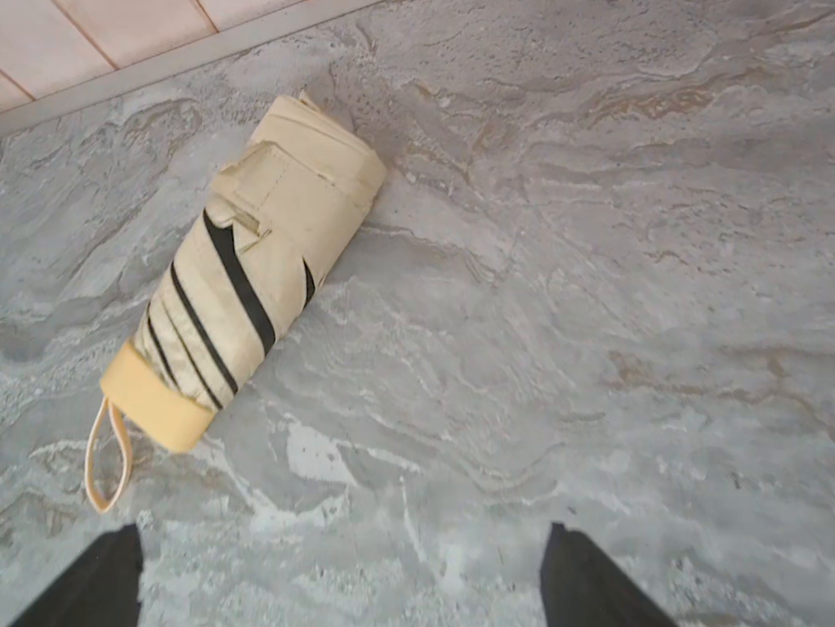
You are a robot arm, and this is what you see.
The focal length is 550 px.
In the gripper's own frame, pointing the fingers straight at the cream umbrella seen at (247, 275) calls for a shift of 4.4 cm to the left and 2.8 cm down.
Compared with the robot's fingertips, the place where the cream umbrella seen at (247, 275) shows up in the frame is higher.
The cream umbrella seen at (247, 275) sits 15.3 cm from the gripper's fingertips.
